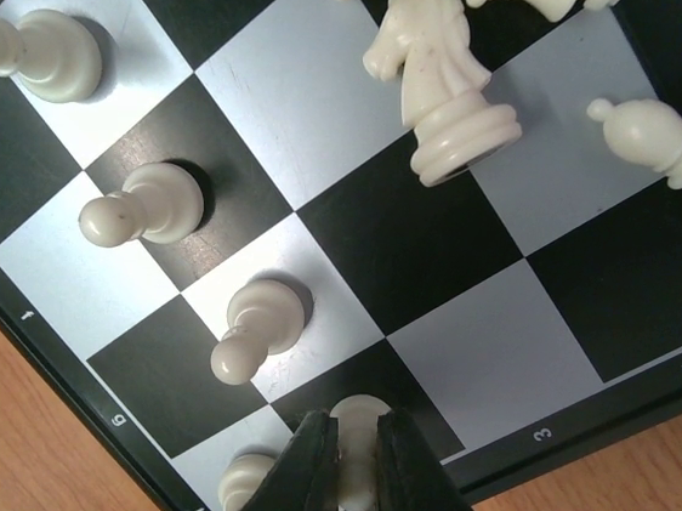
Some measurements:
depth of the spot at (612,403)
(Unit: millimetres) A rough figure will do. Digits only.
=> 94
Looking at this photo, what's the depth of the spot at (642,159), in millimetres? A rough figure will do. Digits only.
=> 74
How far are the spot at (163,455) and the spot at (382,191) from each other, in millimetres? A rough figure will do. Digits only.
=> 84
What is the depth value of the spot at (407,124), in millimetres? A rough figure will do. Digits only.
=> 77
